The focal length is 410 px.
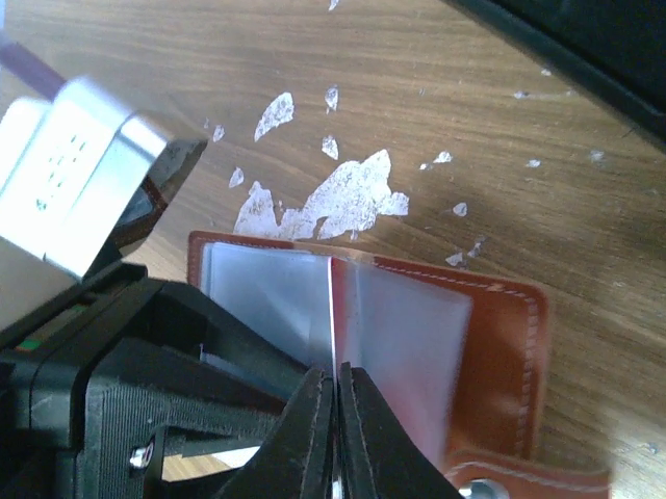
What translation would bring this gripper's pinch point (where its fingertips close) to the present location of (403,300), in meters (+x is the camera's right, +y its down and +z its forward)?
(0.021, -0.018, 0.030)

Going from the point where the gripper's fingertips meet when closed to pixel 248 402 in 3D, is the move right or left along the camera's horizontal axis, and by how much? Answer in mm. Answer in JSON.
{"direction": "left", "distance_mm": 25}

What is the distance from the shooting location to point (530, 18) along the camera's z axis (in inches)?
3.37

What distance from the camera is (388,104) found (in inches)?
5.69

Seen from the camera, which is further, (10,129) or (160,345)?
(160,345)

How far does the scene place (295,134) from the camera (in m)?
0.171

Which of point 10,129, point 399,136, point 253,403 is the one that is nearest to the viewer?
point 10,129

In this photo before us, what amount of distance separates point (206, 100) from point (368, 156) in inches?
4.17

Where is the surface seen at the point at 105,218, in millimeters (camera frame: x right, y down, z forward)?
(-54, -8, 96)

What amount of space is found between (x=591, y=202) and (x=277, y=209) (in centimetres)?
11.8

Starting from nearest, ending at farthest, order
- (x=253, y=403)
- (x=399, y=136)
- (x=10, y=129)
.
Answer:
(x=10, y=129)
(x=253, y=403)
(x=399, y=136)

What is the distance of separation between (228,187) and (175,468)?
0.531 ft

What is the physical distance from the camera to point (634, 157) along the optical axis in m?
0.102

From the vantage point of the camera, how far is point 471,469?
0.402ft

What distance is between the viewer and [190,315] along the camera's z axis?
0.142m

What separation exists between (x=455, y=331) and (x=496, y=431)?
32mm

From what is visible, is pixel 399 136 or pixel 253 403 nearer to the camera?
pixel 253 403

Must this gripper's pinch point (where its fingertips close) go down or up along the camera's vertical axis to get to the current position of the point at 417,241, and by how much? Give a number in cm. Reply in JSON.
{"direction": "up", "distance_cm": 3.6}

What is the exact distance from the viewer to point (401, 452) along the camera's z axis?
58 mm

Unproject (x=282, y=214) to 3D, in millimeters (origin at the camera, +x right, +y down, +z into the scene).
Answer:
(-23, -16, 177)

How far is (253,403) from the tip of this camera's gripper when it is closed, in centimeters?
3.1

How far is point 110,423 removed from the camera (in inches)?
3.82

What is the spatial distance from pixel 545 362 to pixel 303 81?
0.136 m

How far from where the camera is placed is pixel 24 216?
0.094 metres

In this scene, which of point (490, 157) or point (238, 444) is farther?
point (238, 444)

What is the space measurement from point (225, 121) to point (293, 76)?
0.047 meters

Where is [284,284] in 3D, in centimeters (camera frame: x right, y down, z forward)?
(-1.8, 1.2, 15.0)
